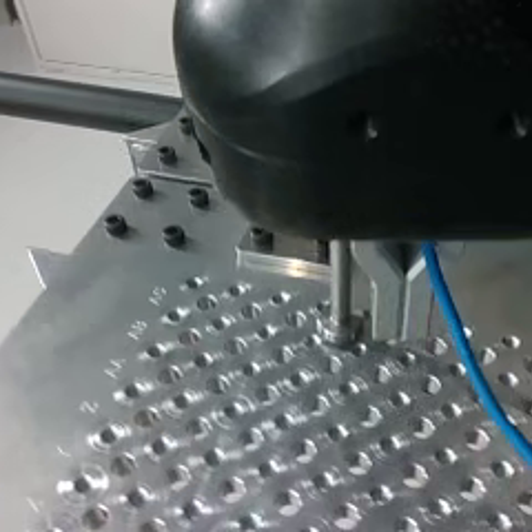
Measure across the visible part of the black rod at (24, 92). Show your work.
True span ~ 2.8 cm
Endpoints: (21, 116), (27, 76)
Span in the image = sqrt((27 - 21)**2 + (116 - 76)**2) = 40 px
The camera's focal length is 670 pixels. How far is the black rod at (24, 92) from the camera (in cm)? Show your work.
Distance from the camera = focal length * true span / span in the image = 670 * 2.8 / 40 = 46.9 cm
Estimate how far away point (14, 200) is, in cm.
141.8
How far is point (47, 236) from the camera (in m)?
1.35
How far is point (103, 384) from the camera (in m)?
0.26
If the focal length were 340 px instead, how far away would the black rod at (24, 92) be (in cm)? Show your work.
Distance from the camera = focal length * true span / span in the image = 340 * 2.8 / 40 = 23.8 cm
